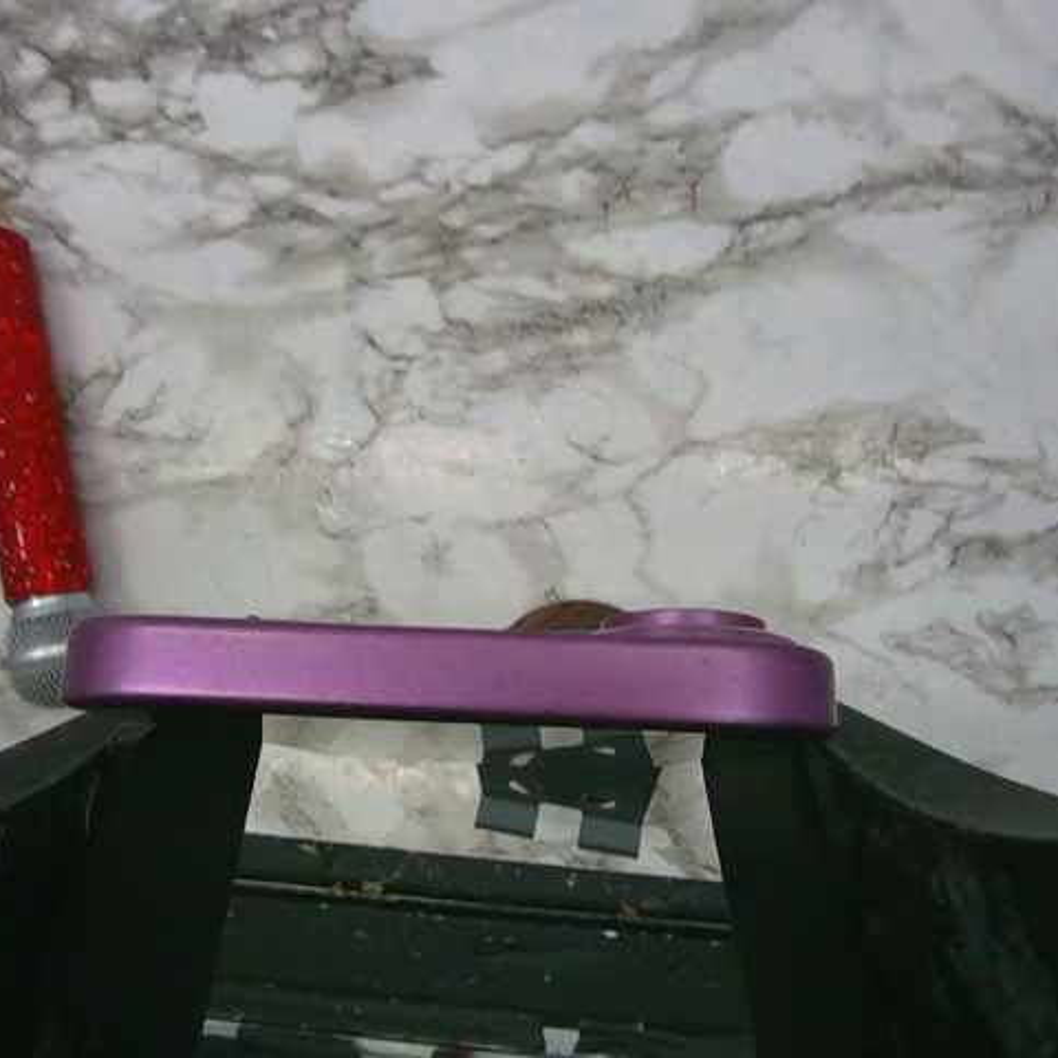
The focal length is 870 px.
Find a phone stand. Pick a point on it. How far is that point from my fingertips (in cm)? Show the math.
Where the fingertips would meet: pixel (479, 648), depth: about 14.9 cm
Phone stand: pixel (569, 779), depth: about 39.7 cm
Ahead = object depth - fingertip depth = 39.7 - 14.9 = 24.8 cm
Right of the fingertips: about 3.1 cm
Down from the fingertips: about 9.3 cm
Straight-line distance = sqrt(ahead^2 + right^2 + down^2) = sqrt(24.8^2 + 3.1^2 + 9.3^2) = 26.7 cm
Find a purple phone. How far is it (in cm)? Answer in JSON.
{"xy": [444, 673], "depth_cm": 9.2}
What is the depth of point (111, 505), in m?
0.43
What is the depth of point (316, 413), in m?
0.42
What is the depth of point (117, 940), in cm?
9.0
